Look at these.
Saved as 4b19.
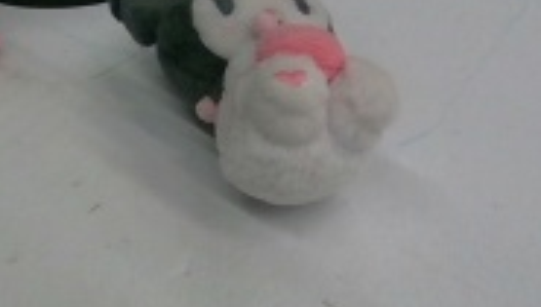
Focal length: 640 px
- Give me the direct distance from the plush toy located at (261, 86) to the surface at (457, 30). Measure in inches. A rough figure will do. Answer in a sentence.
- distance from the plush toy located at (261, 86) to the surface at (457, 30) is roughly 6 in
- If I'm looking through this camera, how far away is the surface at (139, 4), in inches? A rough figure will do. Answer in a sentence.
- The surface at (139, 4) has a depth from the camera of 10 in.
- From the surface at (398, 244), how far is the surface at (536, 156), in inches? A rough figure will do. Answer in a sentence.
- distance from the surface at (398, 244) to the surface at (536, 156) is roughly 3 in
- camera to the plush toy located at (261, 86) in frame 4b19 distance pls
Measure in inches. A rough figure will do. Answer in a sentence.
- The distance between the lens and the plush toy located at (261, 86) in frame 4b19 is 7 in.
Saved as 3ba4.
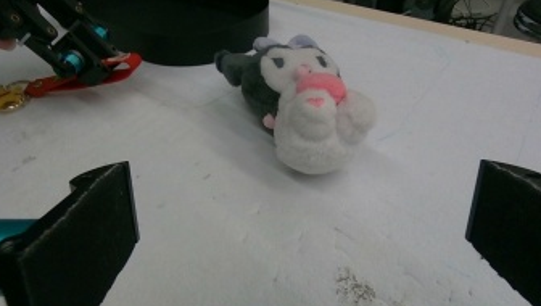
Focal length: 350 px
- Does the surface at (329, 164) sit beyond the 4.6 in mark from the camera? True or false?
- true
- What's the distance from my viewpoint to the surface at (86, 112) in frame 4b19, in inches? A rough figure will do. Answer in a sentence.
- The surface at (86, 112) in frame 4b19 lies at roughly 10 in from the camera.
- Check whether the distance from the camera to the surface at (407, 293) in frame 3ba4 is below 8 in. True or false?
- true
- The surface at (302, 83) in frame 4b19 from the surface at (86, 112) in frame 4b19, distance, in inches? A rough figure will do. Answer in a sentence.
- The 3D distance between the surface at (302, 83) in frame 4b19 and the surface at (86, 112) in frame 4b19 comes to 4 in.
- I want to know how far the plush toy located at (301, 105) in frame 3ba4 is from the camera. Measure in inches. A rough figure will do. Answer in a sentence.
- The distance between the lens and the plush toy located at (301, 105) in frame 3ba4 is 7 in.
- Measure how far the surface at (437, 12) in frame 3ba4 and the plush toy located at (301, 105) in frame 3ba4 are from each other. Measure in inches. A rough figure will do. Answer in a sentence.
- The distance from the surface at (437, 12) in frame 3ba4 to the plush toy located at (301, 105) in frame 3ba4 is 61 in.
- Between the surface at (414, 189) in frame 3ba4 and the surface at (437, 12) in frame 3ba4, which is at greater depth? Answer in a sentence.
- When the surface at (414, 189) in frame 3ba4 and the surface at (437, 12) in frame 3ba4 are compared by camera distance, the farther is the surface at (437, 12) in frame 3ba4.
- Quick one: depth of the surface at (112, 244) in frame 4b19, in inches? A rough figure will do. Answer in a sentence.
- The camera depth at the surface at (112, 244) in frame 4b19 is 8 in.
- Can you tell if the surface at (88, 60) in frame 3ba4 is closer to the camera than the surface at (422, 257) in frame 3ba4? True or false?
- false
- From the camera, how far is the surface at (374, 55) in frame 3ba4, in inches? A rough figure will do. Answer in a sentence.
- Along the camera's viewing axis, the surface at (374, 55) in frame 3ba4 is 13 in out.
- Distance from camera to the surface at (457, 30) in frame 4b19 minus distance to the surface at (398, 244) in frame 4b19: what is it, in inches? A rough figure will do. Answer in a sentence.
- From the camera, the surface at (457, 30) in frame 4b19 is more distant than the surface at (398, 244) in frame 4b19 by 4 in.
